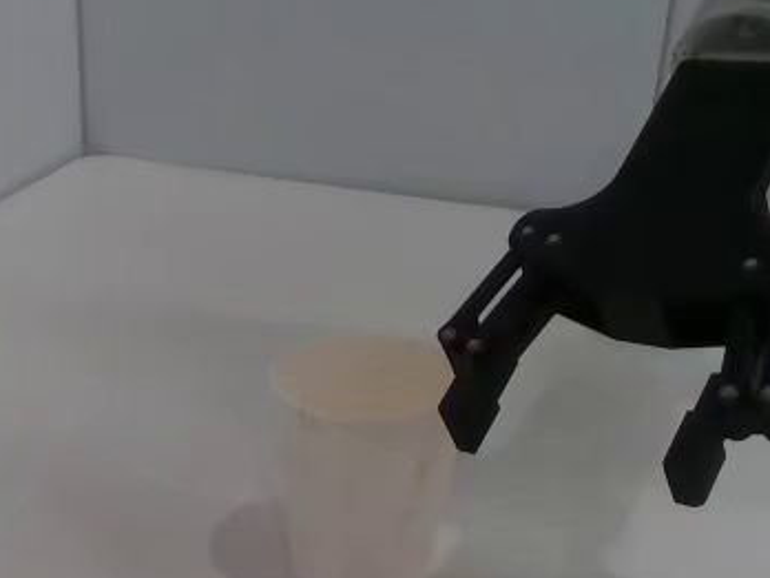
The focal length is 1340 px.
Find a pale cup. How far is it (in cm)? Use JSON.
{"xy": [363, 468], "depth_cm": 45.2}
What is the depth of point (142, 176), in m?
0.927
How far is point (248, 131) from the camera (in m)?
0.925
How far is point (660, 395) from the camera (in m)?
0.658
